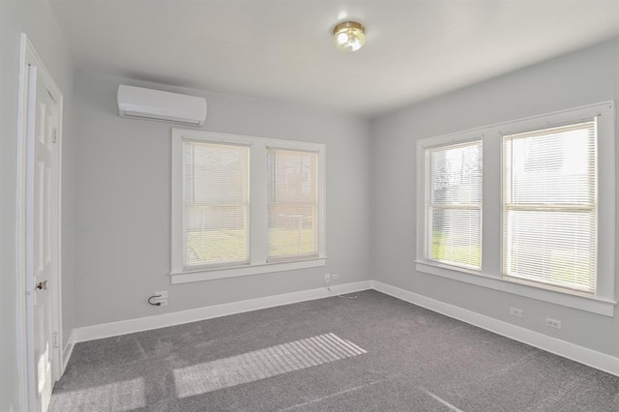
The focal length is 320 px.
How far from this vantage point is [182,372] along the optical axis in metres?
2.55

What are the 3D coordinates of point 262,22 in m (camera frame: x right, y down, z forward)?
(-0.34, -1.34, 2.32)

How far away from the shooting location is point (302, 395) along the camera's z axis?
2.28 m

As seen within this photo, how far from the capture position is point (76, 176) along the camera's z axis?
10.2 ft

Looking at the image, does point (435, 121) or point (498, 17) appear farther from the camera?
point (435, 121)

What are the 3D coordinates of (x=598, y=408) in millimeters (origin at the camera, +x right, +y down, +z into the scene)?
(1925, 1351, 2113)

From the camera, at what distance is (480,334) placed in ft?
10.8

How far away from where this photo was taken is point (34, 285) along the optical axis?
166 cm

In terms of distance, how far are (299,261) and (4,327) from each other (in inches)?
129

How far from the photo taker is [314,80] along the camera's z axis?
11.3 ft

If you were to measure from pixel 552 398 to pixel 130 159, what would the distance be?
165 inches

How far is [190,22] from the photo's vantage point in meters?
2.31

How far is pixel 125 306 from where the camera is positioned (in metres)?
3.32

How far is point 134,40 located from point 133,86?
82 cm

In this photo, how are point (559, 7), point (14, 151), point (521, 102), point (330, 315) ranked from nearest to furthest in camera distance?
point (14, 151)
point (559, 7)
point (521, 102)
point (330, 315)

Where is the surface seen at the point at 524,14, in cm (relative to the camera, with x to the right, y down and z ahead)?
(149, -133, 220)

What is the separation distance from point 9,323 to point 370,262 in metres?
4.34

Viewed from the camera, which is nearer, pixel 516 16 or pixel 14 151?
pixel 14 151

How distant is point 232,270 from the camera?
3.89 meters

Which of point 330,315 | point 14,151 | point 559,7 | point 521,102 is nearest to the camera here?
point 14,151

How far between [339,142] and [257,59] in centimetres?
209

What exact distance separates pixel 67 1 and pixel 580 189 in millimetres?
4159

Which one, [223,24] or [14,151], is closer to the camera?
[14,151]
